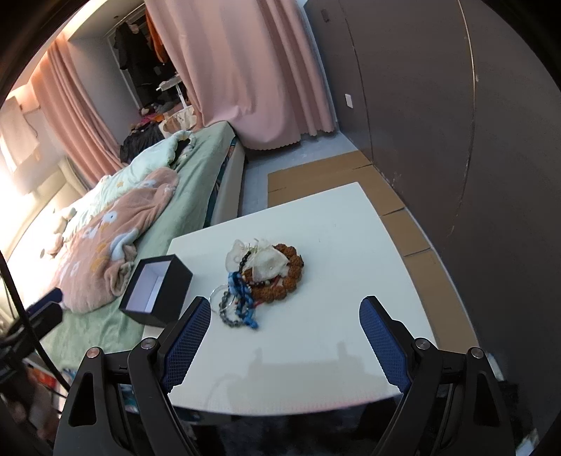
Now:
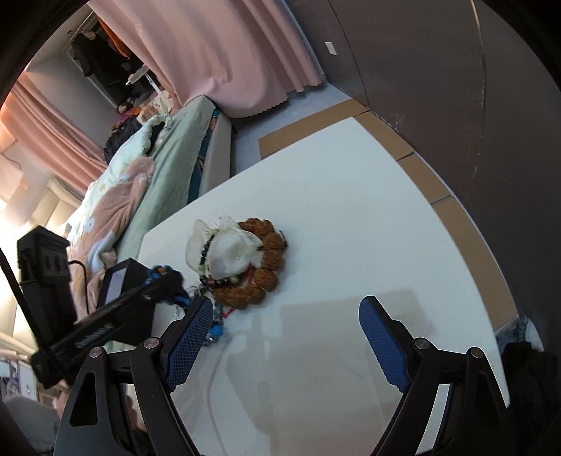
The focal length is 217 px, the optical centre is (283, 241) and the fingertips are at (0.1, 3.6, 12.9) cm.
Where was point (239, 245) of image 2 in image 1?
[274, 259]
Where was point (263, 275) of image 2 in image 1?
[289, 280]
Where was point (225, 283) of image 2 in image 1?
[261, 284]
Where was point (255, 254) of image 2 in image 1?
[284, 267]
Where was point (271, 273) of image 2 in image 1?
[294, 280]
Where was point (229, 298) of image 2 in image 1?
[263, 293]
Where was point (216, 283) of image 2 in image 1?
[255, 284]
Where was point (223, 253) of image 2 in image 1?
[261, 264]
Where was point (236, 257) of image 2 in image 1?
[270, 268]
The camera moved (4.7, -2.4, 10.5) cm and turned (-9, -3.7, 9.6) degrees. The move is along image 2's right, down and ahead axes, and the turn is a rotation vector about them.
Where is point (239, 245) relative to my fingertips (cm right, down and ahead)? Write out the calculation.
Match in image 1: (274, 259)
Lens distortion: small
Corrected for the turn = (274, 259) rotated by (9, 3.7, -9.6) degrees = (288, 225)
Parallax in x = 288 - 239 = 49 px
Pixels from centre = 288 - 283 = 5 px
Depth = (focal length · move right - pixels from centre · move ahead) / parallax = (217 · 4.7 - 5 · 10.5) / 49 = (1019.9 - 52.5) / 49 = 967.4 / 49 = 19.7 cm
Right of the camera = (x - centre x) · depth / focal length = (239 - 283) · 19.7 / 217 = -4.0 cm
Down from the camera = (y - centre y) · depth / focal length = (245 - 241) · 19.7 / 217 = 0.4 cm
From the fingertips = (right, down, depth) - fingertips = (-4.0, 0.4, 19.7) - (0.1, 3.6, 12.9) = (-4.1, -3.2, 6.8) cm
Between the fingers? no
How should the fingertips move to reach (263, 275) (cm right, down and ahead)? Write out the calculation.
Match in image 1: (289, 280)
Lens distortion: small
Corrected for the turn = (289, 280) rotated by (9, 3.7, -9.6) degrees = (306, 243)
Parallax in x = 306 - 263 = 43 px
Pixels from centre = 306 - 283 = 23 px
Depth = (focal length · move right - pixels from centre · move ahead) / parallax = (217 · 4.7 - 23 · 10.5) / 43 = (1019.9 - 241.5) / 43 = 778.4 / 43 = 18.1 cm
Right of the camera = (x - centre x) · depth / focal length = (263 - 283) · 18.1 / 217 = -1.7 cm
Down from the camera = (y - centre y) · depth / focal length = (275 - 241) · 18.1 / 217 = 2.8 cm
From the fingertips = (right, down, depth) - fingertips = (-1.7, 2.8, 18.1) - (0.1, 3.6, 12.9) = (-1.8, -0.8, 5.2) cm
Between the fingers? no
